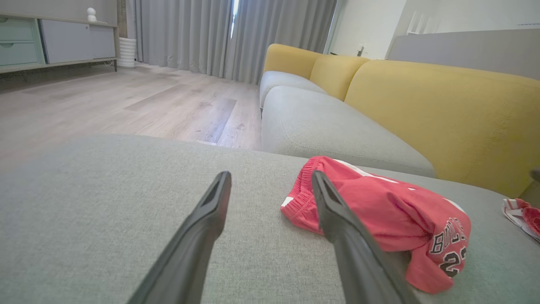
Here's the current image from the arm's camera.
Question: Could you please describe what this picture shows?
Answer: A gripper's two dark fingers reach over a grey sofa seat with a crumpled red garment on it, in a room with a yellow sofa back, grey curtains, a low cabinet and a light wooden floor.

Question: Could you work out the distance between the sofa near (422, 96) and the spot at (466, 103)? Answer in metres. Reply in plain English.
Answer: About 0.209 meters, straight-line.

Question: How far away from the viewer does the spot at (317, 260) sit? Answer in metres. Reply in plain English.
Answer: The spot at (317, 260) sits about 0.208 meters away.

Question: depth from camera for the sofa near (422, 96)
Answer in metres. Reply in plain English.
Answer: Estimated at 0.863 meters.

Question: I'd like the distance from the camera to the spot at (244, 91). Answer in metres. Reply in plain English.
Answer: Close to 2.758 meters.

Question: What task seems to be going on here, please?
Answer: The gripper seems to be about to pick up the red garment from the sofa, perhaps to tidy up.

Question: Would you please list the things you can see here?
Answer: I can see a grey and yellow sofa, a red garment with white trim and dark lettering, part of another red and white cloth, grey curtains, a low cabinet, a wooden floor and two gripper fingers.

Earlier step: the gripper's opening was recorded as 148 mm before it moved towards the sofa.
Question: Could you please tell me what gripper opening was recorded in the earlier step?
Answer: The recorded gripper opening was 148 mm.

